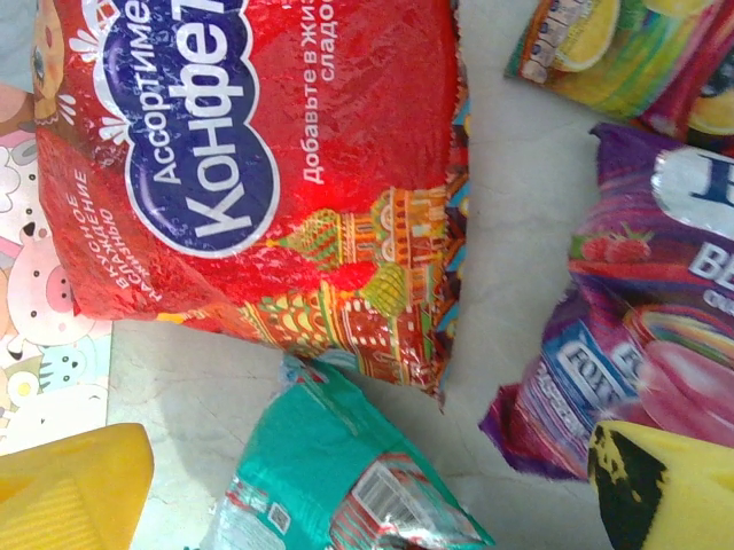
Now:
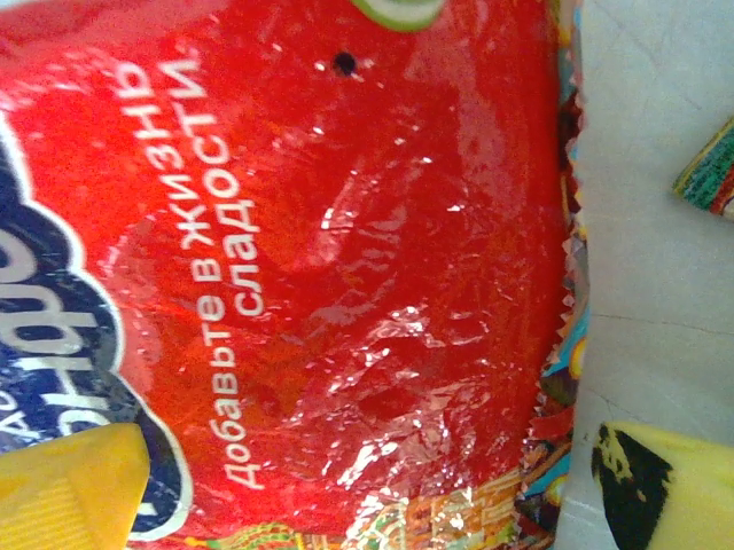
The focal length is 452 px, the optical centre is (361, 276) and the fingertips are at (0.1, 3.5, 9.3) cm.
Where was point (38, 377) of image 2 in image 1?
[194, 135]
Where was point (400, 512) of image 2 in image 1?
[391, 197]
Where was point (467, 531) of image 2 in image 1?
[422, 221]
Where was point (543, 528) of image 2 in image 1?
[460, 229]
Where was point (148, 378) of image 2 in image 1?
[268, 119]
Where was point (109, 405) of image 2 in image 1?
[235, 149]
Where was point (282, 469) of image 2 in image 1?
[335, 168]
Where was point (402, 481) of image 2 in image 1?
[392, 178]
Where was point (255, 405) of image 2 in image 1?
[325, 128]
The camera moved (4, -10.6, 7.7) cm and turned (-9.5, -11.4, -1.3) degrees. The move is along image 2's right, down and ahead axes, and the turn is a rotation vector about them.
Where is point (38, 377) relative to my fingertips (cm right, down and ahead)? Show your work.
Match in image 1: (194, 135)
Lens distortion: small
Without the rotation = (194, 135) rotated by (9.5, 11.4, 1.3) degrees = (287, 54)
Disparity in y = 54 - 377 = -323 px
Pixels from centre = 54 - 276 = -222 px
Depth = (focal length × move down - pixels from centre × move ahead) / disparity = (452 × (-10.6) - (-222) × 7.7) / (-323) = (-4791.2 - (-1709.4)) / (-323) = -3081.8 / (-323) = 9.5 cm
Right of the camera = (x - centre x) × depth / focal length = (38 - 361) × 9.5 / 452 = -6.8 cm
Down from the camera = (y - centre y) × depth / focal length = (377 - 276) × 9.5 / 452 = 2.1 cm
Offset = (right, down, depth) - fingertips = (-6.8, 2.1, 9.5) - (0.1, 3.5, 9.3) = (-6.9, -1.4, 0.2) cm
Would the fingertips close on that exact spot? no
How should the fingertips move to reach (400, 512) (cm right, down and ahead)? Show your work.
Match in image 1: (391, 197)
Lens distortion: small
Without the rotation = (391, 197) rotated by (9.5, 11.4, 1.3) degrees = (490, 114)
Disparity in y = 114 - 512 = -398 px
Pixels from centre = 114 - 276 = -162 px
Depth = (focal length × move down - pixels from centre × move ahead) / disparity = (452 × (-10.6) - (-162) × 7.7) / (-398) = (-4791.2 - (-1247.4)) / (-398) = -3543.8 / (-398) = 8.9 cm
Right of the camera = (x - centre x) × depth / focal length = (400 - 361) × 8.9 / 452 = 0.8 cm
Down from the camera = (y - centre y) × depth / focal length = (512 - 276) × 8.9 / 452 = 4.6 cm
Offset = (right, down, depth) - fingertips = (0.8, 4.6, 8.9) - (0.1, 3.5, 9.3) = (0.7, 1.1, -0.4) cm
Would the fingertips close on that exact spot? yes
